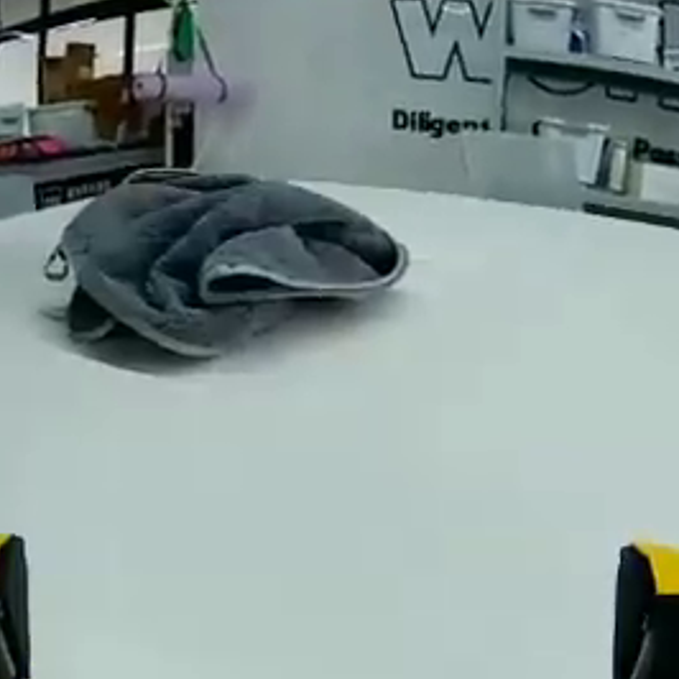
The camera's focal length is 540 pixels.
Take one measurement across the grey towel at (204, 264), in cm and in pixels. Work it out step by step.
Physical size: about 25.4 cm
Endpoints: (55, 253), (394, 280)
Size in the image = sqrt((394 - 55)^2 + (280 - 253)^2) = 340 px
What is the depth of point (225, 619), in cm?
15.4
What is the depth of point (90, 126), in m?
2.658
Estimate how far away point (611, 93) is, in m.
2.308
